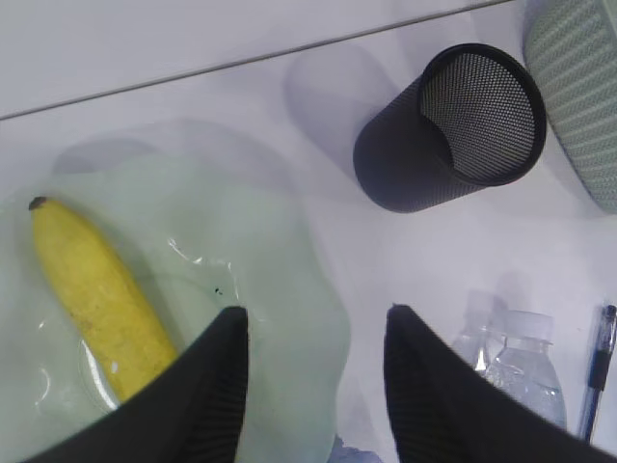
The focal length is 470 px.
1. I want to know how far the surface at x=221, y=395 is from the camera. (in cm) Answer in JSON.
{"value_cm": 8.9}
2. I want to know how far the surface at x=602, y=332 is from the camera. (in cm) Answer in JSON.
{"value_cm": 38.8}
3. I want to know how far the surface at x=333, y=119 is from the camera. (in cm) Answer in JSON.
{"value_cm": 35.4}
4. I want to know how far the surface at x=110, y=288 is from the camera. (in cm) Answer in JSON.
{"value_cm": 25.7}
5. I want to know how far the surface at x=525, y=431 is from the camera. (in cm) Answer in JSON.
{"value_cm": 6.8}
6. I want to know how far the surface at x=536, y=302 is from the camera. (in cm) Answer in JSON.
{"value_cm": 37.9}
